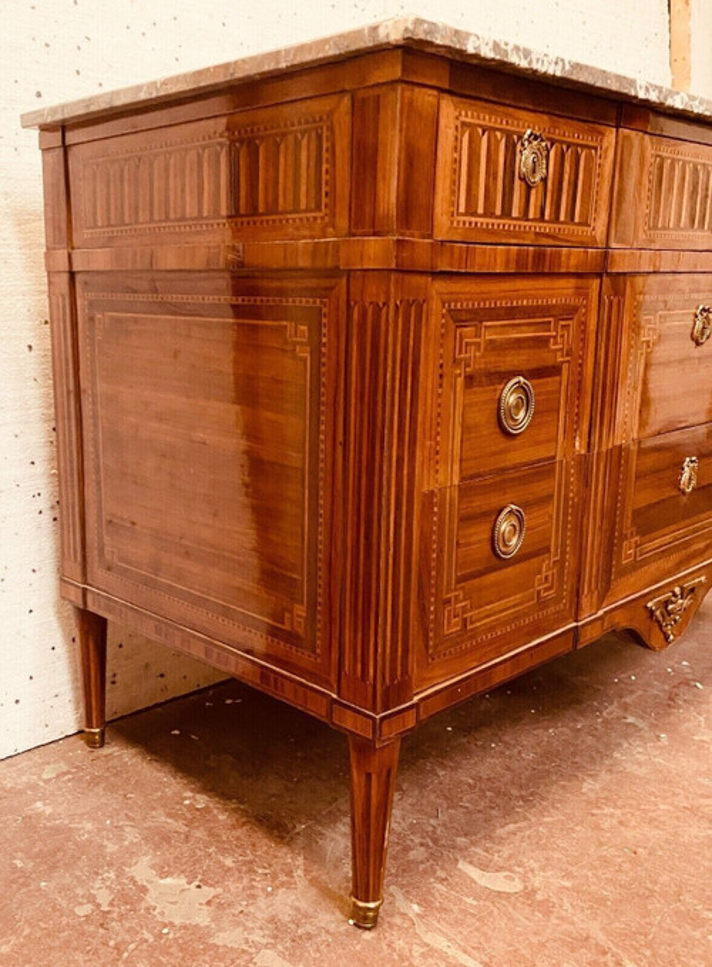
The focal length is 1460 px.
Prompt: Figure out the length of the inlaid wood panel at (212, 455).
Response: 0.44 m

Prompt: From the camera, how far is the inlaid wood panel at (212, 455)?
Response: 1.69 m

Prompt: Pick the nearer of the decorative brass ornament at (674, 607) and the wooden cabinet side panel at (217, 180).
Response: The wooden cabinet side panel

